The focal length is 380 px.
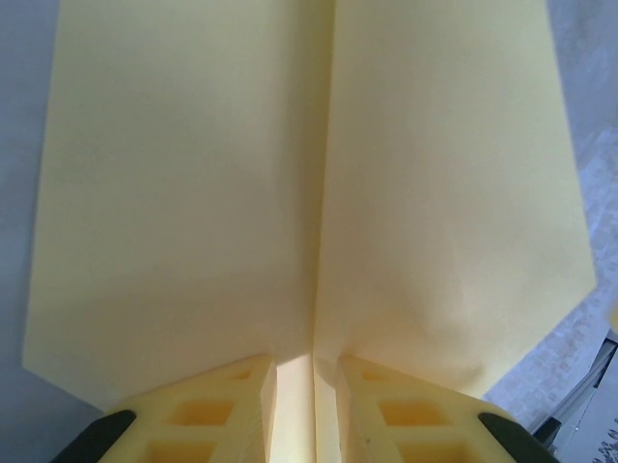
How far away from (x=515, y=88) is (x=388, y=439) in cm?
11.0

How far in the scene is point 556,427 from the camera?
409 millimetres

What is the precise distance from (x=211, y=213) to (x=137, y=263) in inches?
0.60

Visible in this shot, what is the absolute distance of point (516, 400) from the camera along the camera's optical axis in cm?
27.5

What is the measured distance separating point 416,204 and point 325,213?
0.104 feet

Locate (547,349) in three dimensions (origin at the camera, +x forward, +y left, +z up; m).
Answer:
(0.277, -0.180, -0.085)

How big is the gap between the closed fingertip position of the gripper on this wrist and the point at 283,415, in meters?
0.02

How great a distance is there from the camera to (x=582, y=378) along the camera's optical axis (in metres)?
0.45

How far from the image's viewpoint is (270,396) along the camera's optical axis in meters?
0.09

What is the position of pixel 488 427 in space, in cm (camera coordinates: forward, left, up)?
(5.9, -2.9, -3.0)

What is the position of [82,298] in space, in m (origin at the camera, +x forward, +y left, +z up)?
(0.060, 0.035, -0.010)

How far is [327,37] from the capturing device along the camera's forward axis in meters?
0.07

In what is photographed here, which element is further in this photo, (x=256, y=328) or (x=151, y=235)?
(x=256, y=328)

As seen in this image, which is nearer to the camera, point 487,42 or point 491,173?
point 487,42

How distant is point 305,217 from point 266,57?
0.109 feet

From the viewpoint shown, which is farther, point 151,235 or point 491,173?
point 491,173

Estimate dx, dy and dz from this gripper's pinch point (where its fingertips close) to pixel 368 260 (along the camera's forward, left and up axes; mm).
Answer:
(6, -16, 27)

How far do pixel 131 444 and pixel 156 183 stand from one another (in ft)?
0.13

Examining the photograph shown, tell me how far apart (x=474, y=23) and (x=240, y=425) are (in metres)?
0.10

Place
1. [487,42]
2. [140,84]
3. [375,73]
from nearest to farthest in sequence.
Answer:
[140,84] < [375,73] < [487,42]

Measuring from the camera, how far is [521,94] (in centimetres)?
11.9

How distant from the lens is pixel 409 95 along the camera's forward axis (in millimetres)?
88

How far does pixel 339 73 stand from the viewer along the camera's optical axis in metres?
0.07

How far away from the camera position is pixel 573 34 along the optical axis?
0.414 ft

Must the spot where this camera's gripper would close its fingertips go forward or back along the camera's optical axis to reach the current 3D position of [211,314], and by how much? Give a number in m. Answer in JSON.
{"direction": "back", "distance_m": 0.018}

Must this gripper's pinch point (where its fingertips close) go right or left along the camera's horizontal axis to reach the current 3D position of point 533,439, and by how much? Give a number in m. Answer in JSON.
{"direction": "right", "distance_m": 0.034}

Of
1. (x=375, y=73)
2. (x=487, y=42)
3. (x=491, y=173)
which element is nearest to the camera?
(x=375, y=73)
